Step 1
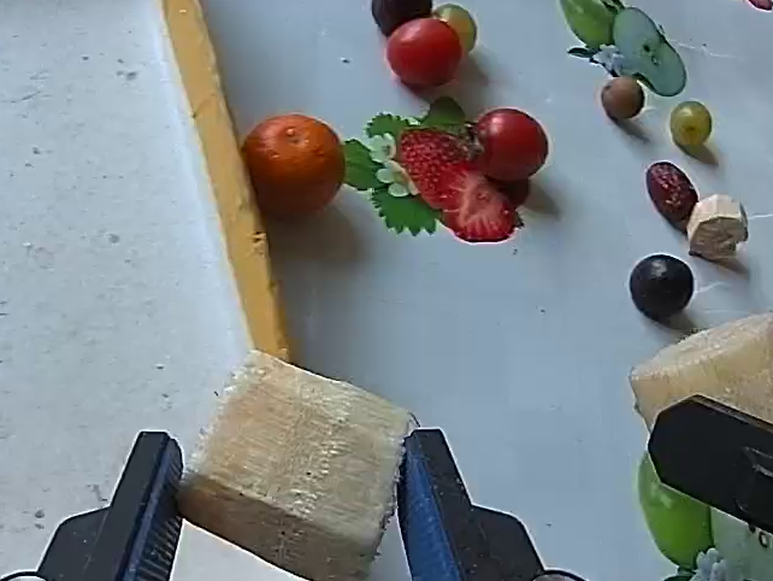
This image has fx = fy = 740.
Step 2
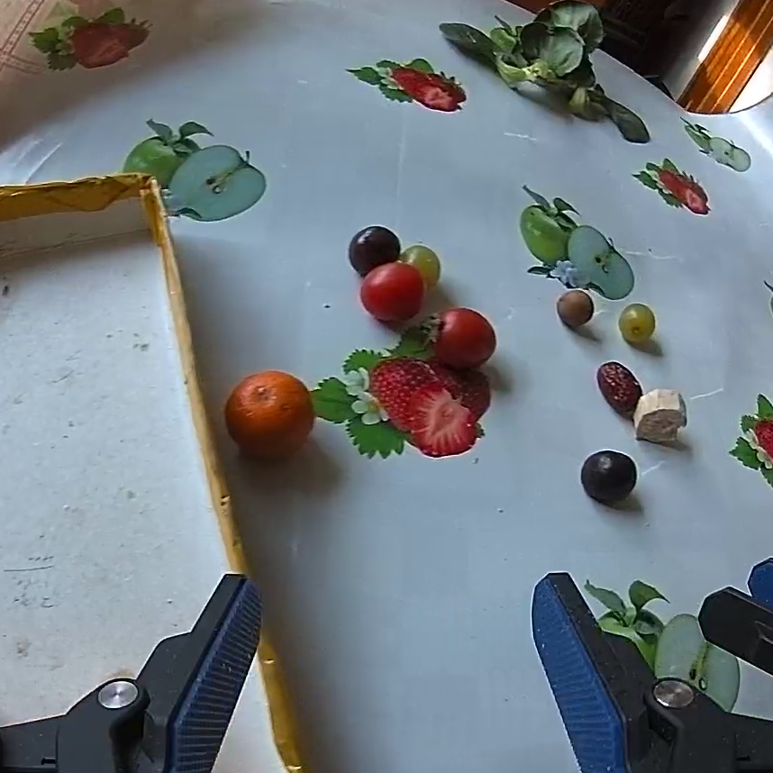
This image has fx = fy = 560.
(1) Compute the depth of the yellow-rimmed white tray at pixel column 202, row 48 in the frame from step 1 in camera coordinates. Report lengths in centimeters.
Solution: It's 23.8 cm away.
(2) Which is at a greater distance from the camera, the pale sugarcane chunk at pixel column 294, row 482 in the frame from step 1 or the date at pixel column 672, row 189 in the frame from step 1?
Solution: The date sits farther back.
